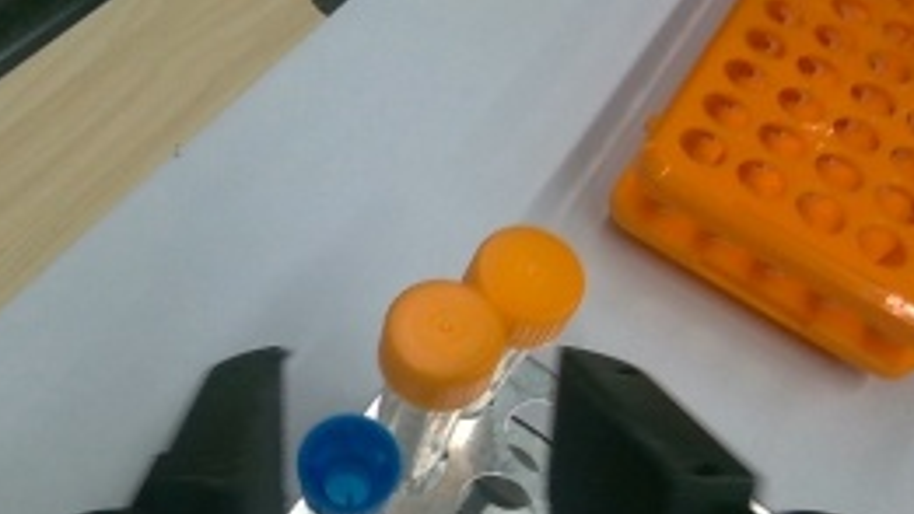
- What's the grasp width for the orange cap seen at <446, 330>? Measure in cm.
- About 1.9 centimetres.
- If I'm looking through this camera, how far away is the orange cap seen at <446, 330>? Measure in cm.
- Maybe 12.8 centimetres.
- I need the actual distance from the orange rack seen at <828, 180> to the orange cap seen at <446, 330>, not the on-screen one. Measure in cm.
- Around 22.0 centimetres.
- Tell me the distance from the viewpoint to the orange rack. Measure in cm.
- Around 27.0 centimetres.
